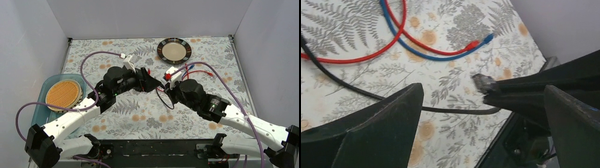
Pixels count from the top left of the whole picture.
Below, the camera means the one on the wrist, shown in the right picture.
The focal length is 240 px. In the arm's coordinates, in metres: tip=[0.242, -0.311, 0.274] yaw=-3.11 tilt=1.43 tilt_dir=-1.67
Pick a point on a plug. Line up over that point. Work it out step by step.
Plug: pixel (472, 45)
Where the gripper would land: (354, 141)
Offset right in the picture ≈ 0.179 m
Offset up in the picture ≈ 0.221 m
Picture right, in the arm's axes = (cos(yaw), sin(yaw)) = (cos(-3.11), sin(-3.11)) = (-1.000, -0.032)
Picture up, in the arm's axes = (-sin(yaw), cos(yaw)) = (0.032, -1.000)
Move = offset right × picture right + offset up × picture up = 0.179 × (-1.000, -0.032) + 0.221 × (0.032, -1.000) = (-0.172, -0.227) m
Goal = tip + move = (0.242, -0.311) + (-0.172, -0.227) = (0.070, -0.538) m
Length of the move = √((-0.172)² + (-0.227)²) = 0.285 m
Already lined up (within 0.02 m)? 0.285 ≥ 0.02, so no
